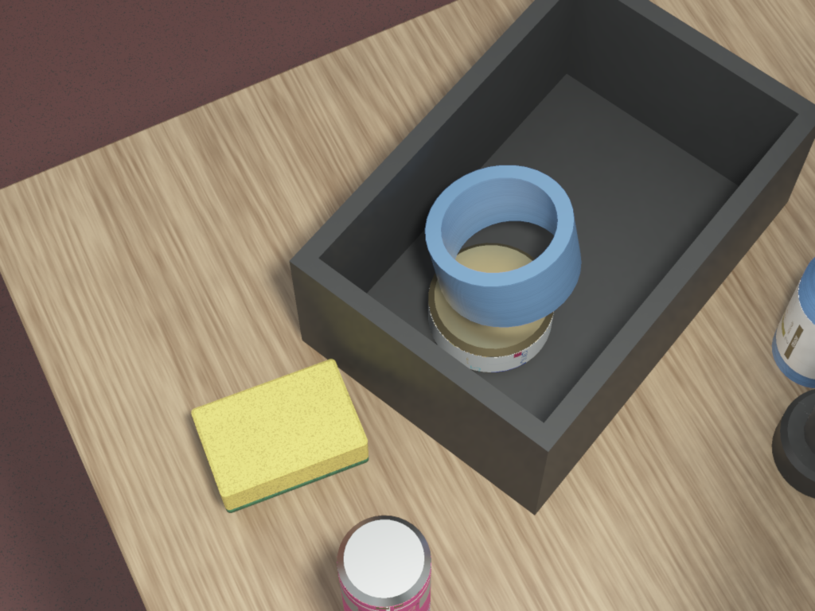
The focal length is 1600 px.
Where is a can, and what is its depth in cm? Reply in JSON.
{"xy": [384, 566], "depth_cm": 89.0}
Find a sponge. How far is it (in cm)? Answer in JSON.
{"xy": [281, 435], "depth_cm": 102.8}
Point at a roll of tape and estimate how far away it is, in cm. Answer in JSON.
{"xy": [493, 206], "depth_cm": 107.4}
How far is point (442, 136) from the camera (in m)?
1.044
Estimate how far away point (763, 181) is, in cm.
101.0
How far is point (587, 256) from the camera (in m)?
1.120
